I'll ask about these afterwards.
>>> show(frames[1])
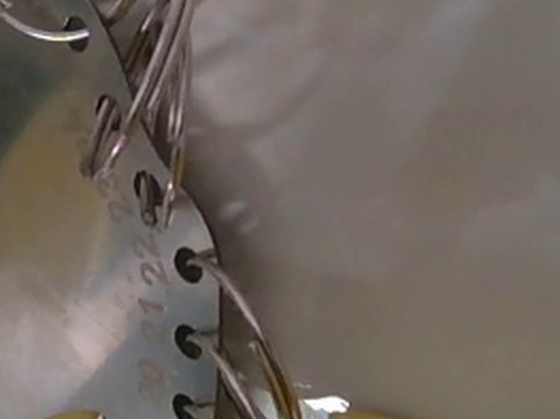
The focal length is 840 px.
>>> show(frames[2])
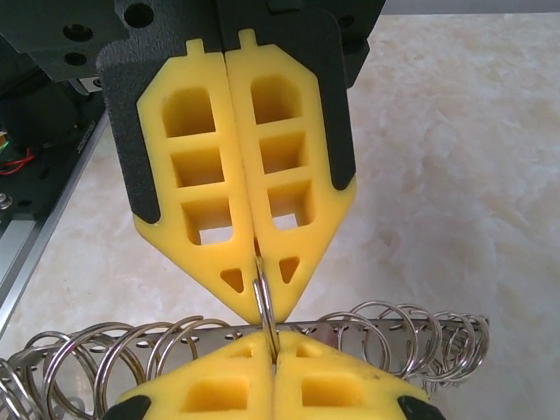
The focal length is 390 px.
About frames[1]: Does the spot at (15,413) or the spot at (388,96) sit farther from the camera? The spot at (15,413)
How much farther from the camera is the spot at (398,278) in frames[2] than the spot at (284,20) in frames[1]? 191 millimeters
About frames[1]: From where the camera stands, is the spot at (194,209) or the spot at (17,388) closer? The spot at (194,209)
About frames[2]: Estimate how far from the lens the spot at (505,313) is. Approximately 257 millimeters
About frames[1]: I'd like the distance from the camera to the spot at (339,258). Approximately 89 millimeters
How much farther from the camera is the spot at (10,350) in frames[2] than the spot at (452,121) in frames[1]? 171 millimeters
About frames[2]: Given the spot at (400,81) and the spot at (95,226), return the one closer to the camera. The spot at (95,226)
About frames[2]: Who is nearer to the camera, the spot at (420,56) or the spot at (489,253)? The spot at (489,253)
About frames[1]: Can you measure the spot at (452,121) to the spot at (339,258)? Approximately 20 millimeters
